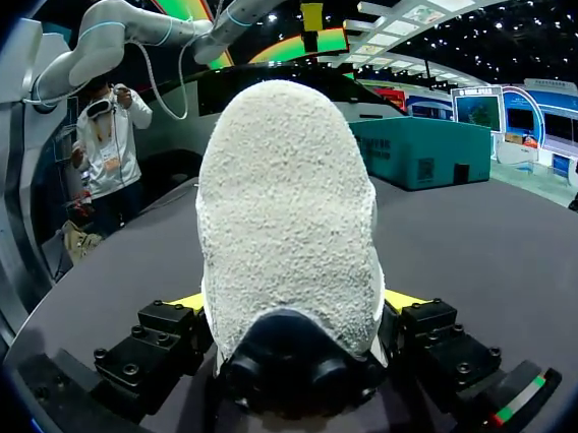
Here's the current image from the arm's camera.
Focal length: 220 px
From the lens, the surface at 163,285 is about 18 cm away.
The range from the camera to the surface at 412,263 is 17 cm.
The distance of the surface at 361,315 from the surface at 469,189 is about 45 cm.
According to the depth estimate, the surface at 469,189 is 33 cm from the camera.
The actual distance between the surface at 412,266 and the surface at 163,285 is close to 24 cm.
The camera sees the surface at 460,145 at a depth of 33 cm.
